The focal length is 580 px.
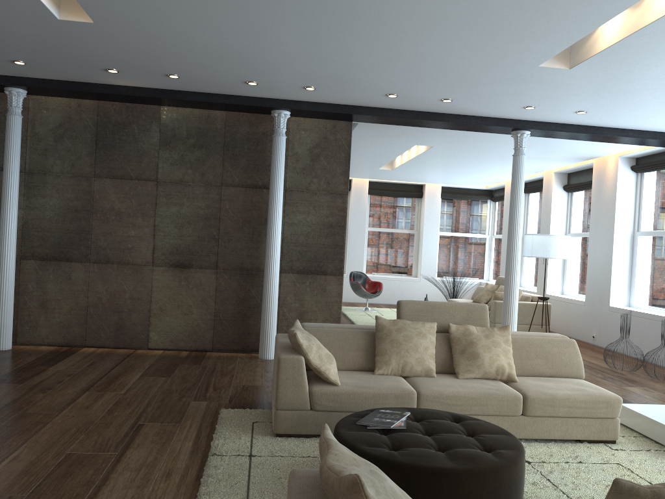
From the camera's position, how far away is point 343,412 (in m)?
4.03

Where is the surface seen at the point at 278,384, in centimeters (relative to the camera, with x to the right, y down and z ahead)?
(-37, 93, 397)

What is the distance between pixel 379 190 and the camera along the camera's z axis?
1421 cm

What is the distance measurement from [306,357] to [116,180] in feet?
13.0

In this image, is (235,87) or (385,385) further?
(235,87)

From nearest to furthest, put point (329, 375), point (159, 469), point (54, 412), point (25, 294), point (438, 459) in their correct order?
point (438, 459) → point (159, 469) → point (329, 375) → point (54, 412) → point (25, 294)

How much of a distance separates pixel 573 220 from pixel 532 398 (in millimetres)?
7538

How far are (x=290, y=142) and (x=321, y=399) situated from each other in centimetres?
383

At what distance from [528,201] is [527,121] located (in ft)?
20.5

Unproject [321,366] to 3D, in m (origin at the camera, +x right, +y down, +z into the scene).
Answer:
(-0.08, 0.82, 4.05)

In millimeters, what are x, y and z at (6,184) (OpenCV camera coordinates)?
(-3596, -721, 6358)

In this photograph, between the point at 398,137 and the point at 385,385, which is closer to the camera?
the point at 385,385

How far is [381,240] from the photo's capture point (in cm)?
1438

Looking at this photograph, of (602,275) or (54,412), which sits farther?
(602,275)

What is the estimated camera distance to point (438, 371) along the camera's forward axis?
4627 millimetres

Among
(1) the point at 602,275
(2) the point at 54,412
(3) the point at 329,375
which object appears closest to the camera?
(3) the point at 329,375

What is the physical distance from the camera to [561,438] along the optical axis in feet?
13.8

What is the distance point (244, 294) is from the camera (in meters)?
6.96

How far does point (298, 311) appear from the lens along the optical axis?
7045 mm

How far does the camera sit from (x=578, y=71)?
16.3 ft

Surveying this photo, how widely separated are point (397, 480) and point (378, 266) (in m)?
11.7

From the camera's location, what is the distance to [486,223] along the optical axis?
14.7 meters

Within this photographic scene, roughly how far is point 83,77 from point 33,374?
10.1 ft
